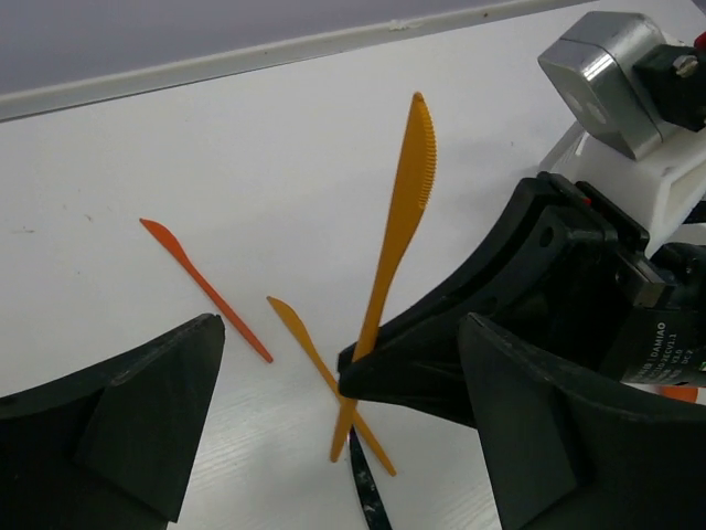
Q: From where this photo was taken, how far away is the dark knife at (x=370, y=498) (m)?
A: about 0.347 m
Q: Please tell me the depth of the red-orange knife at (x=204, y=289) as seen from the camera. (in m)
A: about 0.393 m
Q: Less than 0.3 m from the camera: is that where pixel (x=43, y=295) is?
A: no
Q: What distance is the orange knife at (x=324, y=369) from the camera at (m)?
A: about 0.380 m
